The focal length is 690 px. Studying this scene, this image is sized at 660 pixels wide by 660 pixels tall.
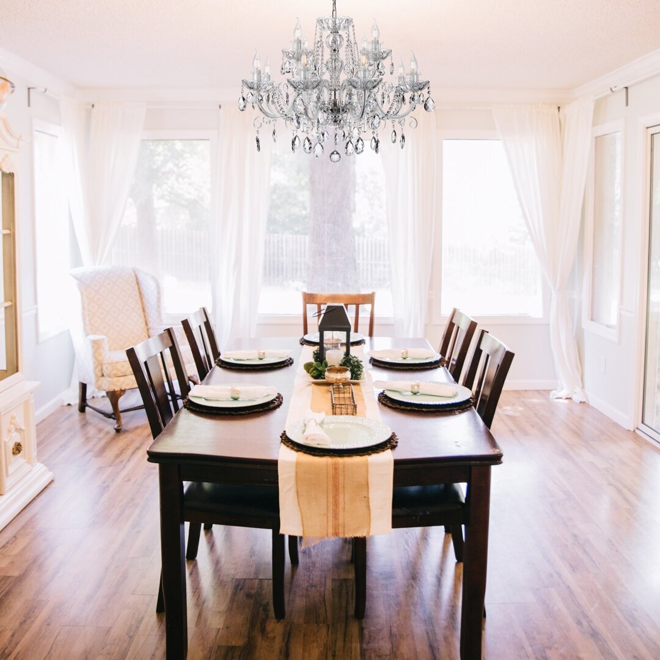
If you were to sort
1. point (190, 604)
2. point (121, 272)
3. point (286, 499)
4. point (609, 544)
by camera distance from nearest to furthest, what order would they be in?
point (286, 499) < point (190, 604) < point (609, 544) < point (121, 272)

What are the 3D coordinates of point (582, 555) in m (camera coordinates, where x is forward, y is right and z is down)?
(2.90, 1.07, 0.95)

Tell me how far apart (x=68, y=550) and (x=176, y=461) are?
124 cm

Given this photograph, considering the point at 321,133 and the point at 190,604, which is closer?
the point at 190,604

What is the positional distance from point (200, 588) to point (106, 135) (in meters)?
3.89

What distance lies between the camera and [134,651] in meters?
2.23

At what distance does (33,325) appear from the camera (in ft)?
15.6

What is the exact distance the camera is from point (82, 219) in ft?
17.5

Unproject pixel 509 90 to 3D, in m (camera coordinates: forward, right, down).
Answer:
(5.38, 1.41, -1.88)

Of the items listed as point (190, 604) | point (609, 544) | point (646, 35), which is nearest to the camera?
point (190, 604)

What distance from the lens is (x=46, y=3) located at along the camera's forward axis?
3.27 metres

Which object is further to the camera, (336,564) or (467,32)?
(467,32)

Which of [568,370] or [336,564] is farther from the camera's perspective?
[568,370]

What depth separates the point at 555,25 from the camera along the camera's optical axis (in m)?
3.61

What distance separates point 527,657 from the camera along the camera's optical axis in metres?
2.21

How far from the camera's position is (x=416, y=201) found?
5438 millimetres

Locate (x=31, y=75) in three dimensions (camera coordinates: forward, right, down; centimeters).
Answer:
(457, -199, -170)

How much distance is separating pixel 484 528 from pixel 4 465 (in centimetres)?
233

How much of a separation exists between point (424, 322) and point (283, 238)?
4.42 feet

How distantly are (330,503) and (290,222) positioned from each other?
3.91m

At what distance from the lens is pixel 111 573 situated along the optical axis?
8.95ft

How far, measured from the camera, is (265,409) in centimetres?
247

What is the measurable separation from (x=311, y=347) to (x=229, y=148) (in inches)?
93.1
